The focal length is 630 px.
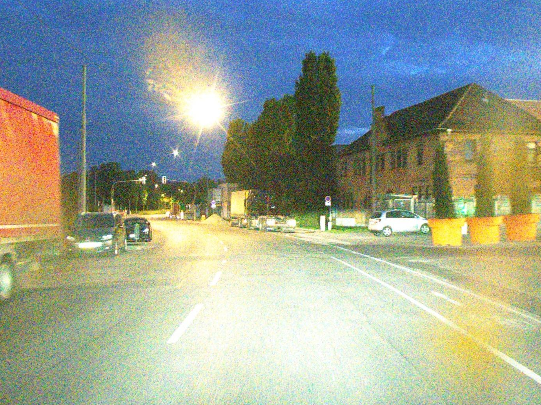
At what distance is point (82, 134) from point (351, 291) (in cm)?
3492

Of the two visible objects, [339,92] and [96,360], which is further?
[339,92]

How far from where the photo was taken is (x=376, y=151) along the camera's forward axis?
178 feet

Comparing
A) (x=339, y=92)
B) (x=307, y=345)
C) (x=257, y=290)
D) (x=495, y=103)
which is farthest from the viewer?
(x=339, y=92)

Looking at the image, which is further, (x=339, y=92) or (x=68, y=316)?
(x=339, y=92)

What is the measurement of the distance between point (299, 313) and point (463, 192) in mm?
36766

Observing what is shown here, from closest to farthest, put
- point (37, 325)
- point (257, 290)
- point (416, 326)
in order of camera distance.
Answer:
point (416, 326) → point (37, 325) → point (257, 290)

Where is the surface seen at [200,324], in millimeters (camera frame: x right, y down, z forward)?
(-950, 1591, 8684)

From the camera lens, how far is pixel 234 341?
24.7 ft

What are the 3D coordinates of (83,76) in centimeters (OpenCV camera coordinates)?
(-1263, -812, 4378)

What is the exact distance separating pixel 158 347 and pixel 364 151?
50.6 metres

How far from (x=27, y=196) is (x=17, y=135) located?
110 centimetres

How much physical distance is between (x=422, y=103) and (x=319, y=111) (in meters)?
12.2

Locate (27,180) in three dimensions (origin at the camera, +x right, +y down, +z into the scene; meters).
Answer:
(-4.54, -0.39, 12.13)

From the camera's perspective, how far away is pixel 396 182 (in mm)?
50362

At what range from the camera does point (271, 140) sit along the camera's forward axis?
246 ft

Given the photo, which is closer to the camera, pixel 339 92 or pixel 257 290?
pixel 257 290

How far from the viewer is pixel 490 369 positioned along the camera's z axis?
20.1 ft

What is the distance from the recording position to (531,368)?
6.14 meters

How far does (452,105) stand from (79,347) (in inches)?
1718

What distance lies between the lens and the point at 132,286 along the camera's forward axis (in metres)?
14.0

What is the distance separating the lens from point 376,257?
2219 cm

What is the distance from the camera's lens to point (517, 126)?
1773 inches
